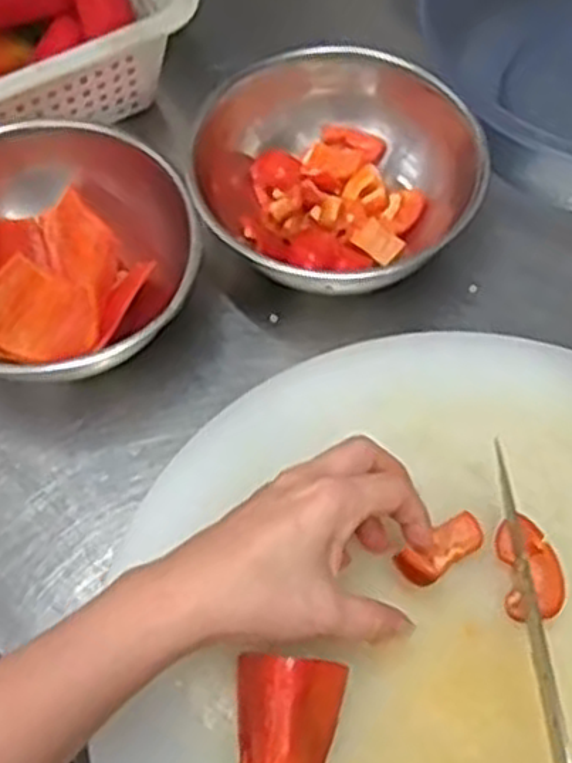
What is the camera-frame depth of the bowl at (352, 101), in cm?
57.1
